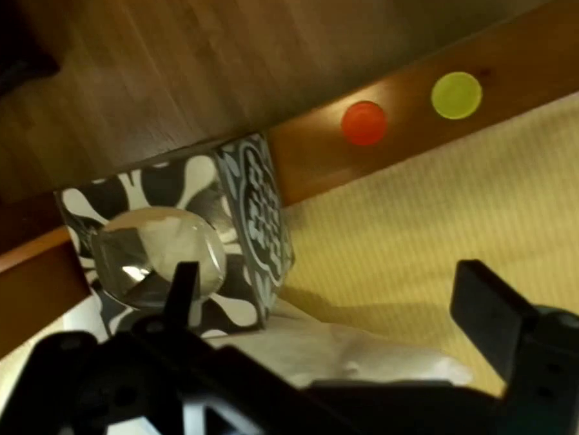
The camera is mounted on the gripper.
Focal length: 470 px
<question>In a vertically flipped version of this photo, is the yellow-green disc at [458, 88] on the left or right?</question>
<answer>right</answer>
<question>Of the left or right border of the picture, which does the yellow-green disc at [458, 88] sit nearer to?</question>
<answer>right</answer>
